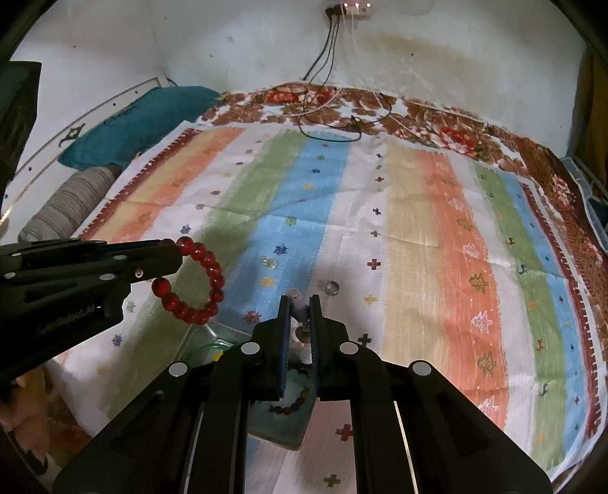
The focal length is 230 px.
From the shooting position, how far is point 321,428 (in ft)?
0.617

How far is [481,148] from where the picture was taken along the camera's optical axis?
57.2cm

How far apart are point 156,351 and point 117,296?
0.240 meters

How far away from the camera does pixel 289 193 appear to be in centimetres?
44.3

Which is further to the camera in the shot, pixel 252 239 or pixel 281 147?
pixel 281 147

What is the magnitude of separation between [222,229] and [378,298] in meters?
0.272

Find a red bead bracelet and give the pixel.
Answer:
[198, 283]

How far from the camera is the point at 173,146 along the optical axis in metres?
0.641

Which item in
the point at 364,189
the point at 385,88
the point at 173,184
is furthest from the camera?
the point at 385,88

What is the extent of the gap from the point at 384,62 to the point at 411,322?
89.0 centimetres

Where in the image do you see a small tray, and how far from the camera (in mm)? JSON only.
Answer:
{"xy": [274, 429], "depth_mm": 190}

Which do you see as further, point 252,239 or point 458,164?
point 458,164

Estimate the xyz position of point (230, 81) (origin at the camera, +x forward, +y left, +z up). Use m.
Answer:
(0.832, 0.333, 0.762)

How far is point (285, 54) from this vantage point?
702 mm

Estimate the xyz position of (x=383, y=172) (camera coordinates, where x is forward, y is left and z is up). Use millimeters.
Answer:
(483, -178, 170)

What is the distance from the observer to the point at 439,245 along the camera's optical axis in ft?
1.133

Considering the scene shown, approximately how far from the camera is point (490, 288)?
0.944 ft

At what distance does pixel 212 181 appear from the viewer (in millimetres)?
483

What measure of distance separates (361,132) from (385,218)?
0.387 m
